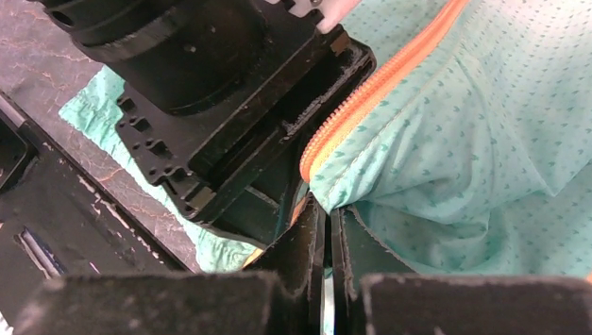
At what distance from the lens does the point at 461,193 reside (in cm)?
13.8

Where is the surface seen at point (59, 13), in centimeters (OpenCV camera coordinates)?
(-6.8, -4.4, 12.2)

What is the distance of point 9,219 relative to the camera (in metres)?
0.380

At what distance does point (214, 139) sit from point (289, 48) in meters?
0.043

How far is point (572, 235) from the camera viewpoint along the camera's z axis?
0.183 m

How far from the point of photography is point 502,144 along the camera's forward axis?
0.143 metres

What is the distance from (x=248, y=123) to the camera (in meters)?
0.152

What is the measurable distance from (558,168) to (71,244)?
13.53 inches

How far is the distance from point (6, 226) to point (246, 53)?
340 mm

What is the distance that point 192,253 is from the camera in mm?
286

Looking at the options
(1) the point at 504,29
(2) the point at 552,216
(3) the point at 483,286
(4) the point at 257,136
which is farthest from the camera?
(1) the point at 504,29

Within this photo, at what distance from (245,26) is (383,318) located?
13.2 cm

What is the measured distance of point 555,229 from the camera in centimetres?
18.7

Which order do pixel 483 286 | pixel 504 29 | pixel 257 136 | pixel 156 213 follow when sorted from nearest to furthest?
pixel 483 286 → pixel 257 136 → pixel 504 29 → pixel 156 213

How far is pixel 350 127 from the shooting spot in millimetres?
117

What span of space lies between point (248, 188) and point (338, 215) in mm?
74

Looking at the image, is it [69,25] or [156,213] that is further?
[156,213]

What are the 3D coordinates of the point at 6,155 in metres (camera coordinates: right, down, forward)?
(-0.272, -0.012, 0.409)

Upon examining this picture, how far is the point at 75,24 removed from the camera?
123 mm

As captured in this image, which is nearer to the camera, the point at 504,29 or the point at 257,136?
the point at 257,136

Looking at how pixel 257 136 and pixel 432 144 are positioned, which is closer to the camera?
pixel 432 144

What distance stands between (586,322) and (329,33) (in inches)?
5.41

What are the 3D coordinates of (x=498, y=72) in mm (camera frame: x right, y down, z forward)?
(109, -51, 208)
